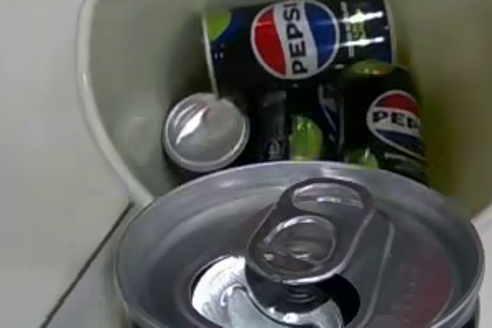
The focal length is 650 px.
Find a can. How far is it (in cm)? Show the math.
Location: (305, 38)
Edge pixels: (205, 55), (391, 27)
Size in pixels = √((391 - 205)² + (55 - 27)²) = 188 px
Physical size ≈ 10.6 cm
Distance from the camera = focal length × physical size / size in pixels = 650 × 10.6 / 188 = 36.6 cm
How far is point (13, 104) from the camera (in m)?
0.494
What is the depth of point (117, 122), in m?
0.294
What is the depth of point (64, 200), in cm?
47.1
